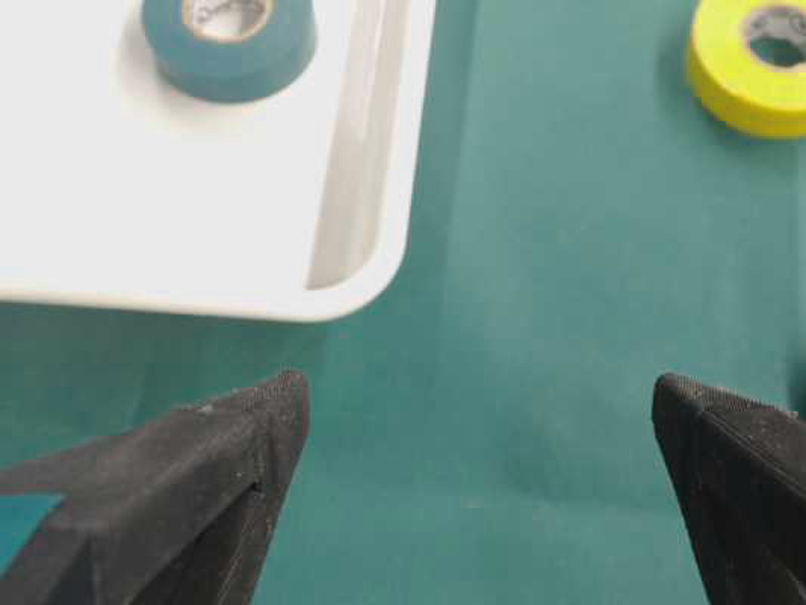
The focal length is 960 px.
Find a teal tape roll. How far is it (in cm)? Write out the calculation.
Pixel: (227, 52)
Opposite edges: (155, 51), (313, 51)
Size in pixels = 313 - 155 = 158 px
Real size ~ 6.4 cm
Depth = focal length * real size / size in pixels = 960 * 6.4 / 158 = 38.9 cm
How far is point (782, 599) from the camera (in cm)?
13.0
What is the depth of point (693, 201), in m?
0.385
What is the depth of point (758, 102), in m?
0.381
